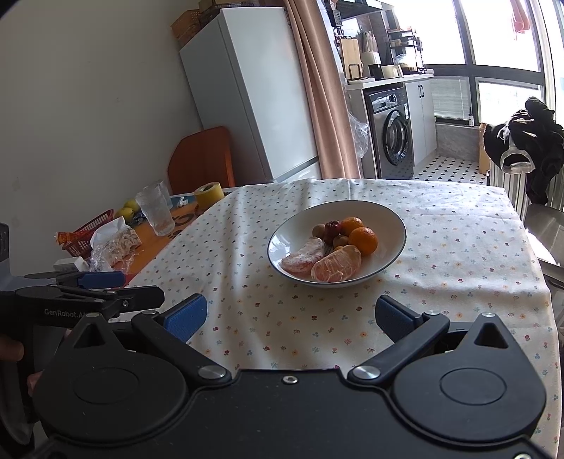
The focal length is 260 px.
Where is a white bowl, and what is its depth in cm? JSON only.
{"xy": [290, 236], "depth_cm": 43.6}
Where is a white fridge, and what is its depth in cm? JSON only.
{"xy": [241, 64], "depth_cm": 93.9}
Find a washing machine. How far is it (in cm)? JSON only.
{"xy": [386, 106], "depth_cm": 163.6}
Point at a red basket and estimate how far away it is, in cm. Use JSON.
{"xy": [81, 247], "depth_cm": 64.3}
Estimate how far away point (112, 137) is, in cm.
108.8
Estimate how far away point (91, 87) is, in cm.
91.6
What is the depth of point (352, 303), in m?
0.314
